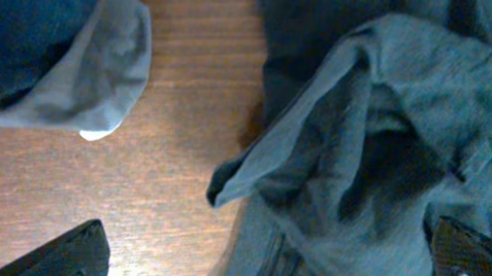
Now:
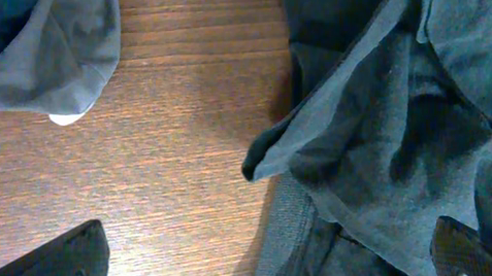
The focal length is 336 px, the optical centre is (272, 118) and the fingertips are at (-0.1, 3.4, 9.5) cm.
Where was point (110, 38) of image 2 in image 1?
[141, 61]
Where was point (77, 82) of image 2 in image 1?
[109, 102]
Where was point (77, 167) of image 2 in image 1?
[101, 180]
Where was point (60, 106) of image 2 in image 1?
[92, 124]
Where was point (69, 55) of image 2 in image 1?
[104, 76]
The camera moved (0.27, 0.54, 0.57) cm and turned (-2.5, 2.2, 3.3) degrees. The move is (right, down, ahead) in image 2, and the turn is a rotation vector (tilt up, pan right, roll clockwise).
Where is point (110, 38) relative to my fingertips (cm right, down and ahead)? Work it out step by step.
Match in image 1: (141, 61)
Lens distortion: small
With the camera's turn undone = (141, 61) rotated by (2.5, -2.2, -3.3) degrees = (121, 53)
Shift in y = 53 - 38 = 15 px
Pixels from centre = 53 - 118 = -65 px
Depth = (focal length * move down - pixels from centre * move ahead) / shift = (336 * 0.54 - (-65) * 0.57) / 15 = (181.44 - (-37.05)) / 15 = 218.49 / 15 = 14.6 cm
Right of the camera = (x - centre x) * depth / focal length = (110 - 272) * 14.6 / 336 = -7.0 cm
Down from the camera = (y - centre y) * depth / focal length = (38 - 118) * 14.6 / 336 = -3.5 cm
From the fingertips = (right, down, depth) - fingertips = (-7.0, -3.5, 14.6) - (-0.1, 3.4, 9.5) = (-6.9, -6.9, 5.1) cm
Would closing now pinch that exact spot? no
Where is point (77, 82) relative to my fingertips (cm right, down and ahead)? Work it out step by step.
Match in image 1: (109, 102)
Lens distortion: small
With the camera's turn undone = (109, 102) rotated by (2.5, -2.2, -3.3) degrees = (91, 97)
Shift in y = 97 - 82 = 15 px
Pixels from centre = 97 - 118 = -21 px
Depth = (focal length * move down - pixels from centre * move ahead) / shift = (336 * 0.54 - (-21) * 0.57) / 15 = (181.44 - (-11.97)) / 15 = 193.41 / 15 = 12.9 cm
Right of the camera = (x - centre x) * depth / focal length = (77 - 272) * 12.9 / 336 = -7.5 cm
Down from the camera = (y - centre y) * depth / focal length = (82 - 118) * 12.9 / 336 = -1.4 cm
From the fingertips = (right, down, depth) - fingertips = (-7.5, -1.4, 12.9) - (-0.1, 3.4, 9.5) = (-7.4, -4.8, 3.4) cm
Would closing now pinch that exact spot? no
